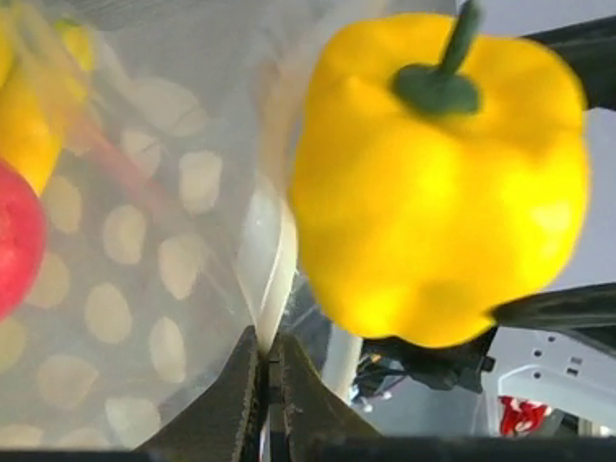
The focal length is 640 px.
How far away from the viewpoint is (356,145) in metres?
0.145

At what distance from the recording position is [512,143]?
14.8cm

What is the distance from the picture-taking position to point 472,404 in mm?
926

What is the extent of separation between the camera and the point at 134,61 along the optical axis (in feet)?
1.261

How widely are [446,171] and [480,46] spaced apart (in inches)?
1.50

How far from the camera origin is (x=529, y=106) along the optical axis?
0.153 meters

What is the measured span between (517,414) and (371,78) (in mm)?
958

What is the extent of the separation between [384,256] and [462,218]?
0.020 meters

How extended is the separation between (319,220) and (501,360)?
421 millimetres

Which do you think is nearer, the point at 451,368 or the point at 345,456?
the point at 345,456

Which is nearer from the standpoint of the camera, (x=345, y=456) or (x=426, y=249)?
(x=345, y=456)

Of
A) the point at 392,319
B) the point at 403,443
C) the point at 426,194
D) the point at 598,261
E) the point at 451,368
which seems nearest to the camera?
the point at 403,443

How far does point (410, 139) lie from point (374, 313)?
0.046 metres

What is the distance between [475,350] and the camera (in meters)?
0.541

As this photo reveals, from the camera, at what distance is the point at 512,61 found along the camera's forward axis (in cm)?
15.9

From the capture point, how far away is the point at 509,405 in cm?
100.3

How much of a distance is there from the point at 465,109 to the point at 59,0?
0.291 metres

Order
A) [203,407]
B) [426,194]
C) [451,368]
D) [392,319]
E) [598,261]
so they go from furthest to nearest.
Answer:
1. [598,261]
2. [451,368]
3. [392,319]
4. [426,194]
5. [203,407]

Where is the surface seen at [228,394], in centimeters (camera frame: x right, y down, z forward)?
(-1.2, 2.6, 9.8)

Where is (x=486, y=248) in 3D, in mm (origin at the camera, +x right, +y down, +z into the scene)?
(41, 4, 148)

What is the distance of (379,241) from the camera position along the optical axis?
150 mm

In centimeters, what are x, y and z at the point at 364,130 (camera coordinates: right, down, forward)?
(1.3, -2.2, 14.5)

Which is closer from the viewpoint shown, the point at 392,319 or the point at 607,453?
the point at 607,453
